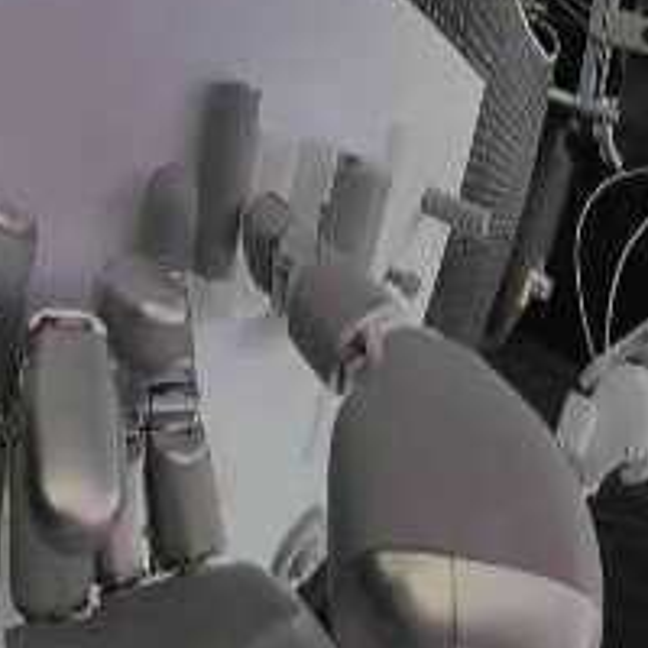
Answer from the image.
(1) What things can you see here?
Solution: I can see a grey robotic hand, some grey pegs on a pale surface, a dark textured panel and some white cables.
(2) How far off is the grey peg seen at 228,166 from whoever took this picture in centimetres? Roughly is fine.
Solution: ~12 centimetres
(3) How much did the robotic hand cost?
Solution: I can't tell that from the photo.
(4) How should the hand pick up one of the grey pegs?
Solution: Pinch its sides gently between thumb and finger.
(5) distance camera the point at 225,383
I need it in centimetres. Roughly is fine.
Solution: ~18 centimetres
